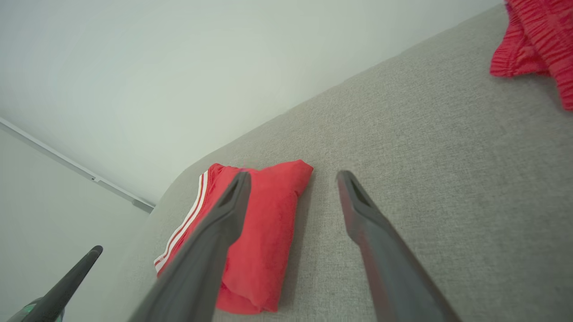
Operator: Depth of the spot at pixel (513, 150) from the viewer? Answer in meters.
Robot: 0.144 meters
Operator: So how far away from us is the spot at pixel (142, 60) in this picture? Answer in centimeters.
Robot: 53.1 centimeters
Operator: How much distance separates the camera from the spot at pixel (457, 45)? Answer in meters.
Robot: 0.245 meters
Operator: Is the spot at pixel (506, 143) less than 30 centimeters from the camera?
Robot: yes
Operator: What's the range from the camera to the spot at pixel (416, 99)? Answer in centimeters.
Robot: 22.9 centimeters
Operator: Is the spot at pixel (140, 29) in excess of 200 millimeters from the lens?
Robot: yes
